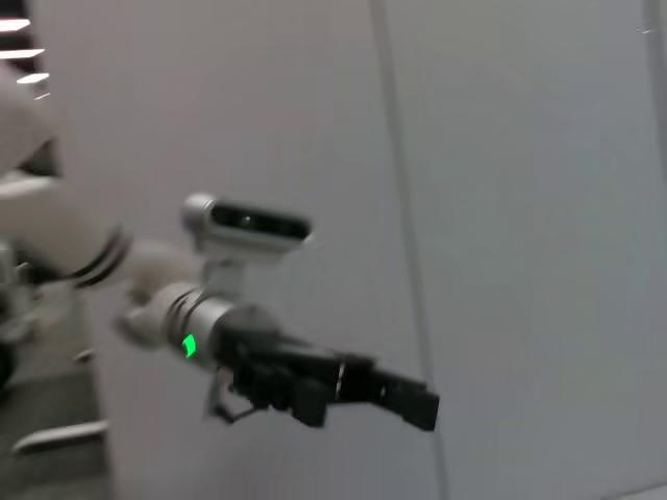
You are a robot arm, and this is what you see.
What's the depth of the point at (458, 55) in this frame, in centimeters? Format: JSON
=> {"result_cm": 88.7}
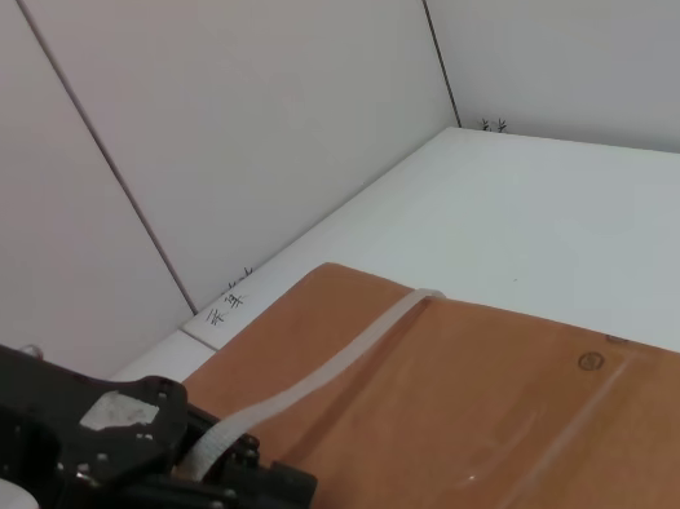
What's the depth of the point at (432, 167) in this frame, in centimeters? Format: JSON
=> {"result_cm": 94.9}
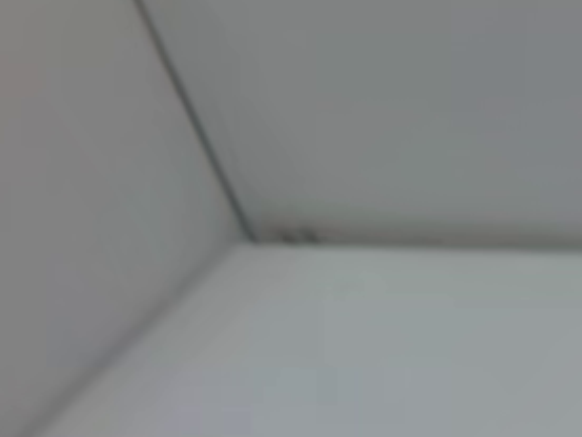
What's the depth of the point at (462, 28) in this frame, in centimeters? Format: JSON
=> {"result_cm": 83.5}
